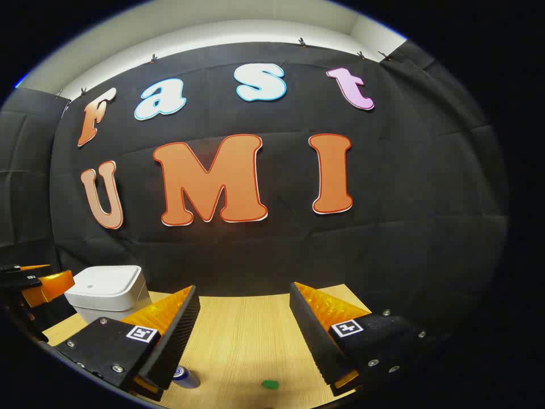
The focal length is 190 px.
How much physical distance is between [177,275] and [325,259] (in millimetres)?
553

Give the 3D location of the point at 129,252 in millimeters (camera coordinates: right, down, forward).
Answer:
(-575, 214, 575)

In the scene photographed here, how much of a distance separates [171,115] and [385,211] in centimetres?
89.2

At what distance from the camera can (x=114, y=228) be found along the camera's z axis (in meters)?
0.55

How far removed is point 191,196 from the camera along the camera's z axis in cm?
54.4

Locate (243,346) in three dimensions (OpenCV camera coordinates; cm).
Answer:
(-5.0, 40.8, 34.3)

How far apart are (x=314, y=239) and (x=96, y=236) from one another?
90.3cm

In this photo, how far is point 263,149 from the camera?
564 mm

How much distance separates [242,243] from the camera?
23.27 inches

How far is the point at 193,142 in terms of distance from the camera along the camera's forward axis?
53.9 centimetres

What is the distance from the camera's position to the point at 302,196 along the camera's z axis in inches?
23.35

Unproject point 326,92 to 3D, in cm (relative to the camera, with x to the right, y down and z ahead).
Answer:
(23.9, -49.2, 59.1)

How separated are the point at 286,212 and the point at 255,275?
27.5 centimetres

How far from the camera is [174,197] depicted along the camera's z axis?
21.20 inches

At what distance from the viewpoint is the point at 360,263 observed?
25.70 inches

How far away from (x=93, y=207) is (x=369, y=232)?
3.664 feet

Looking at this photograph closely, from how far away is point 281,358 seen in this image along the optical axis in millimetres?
295

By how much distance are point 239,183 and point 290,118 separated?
308 millimetres
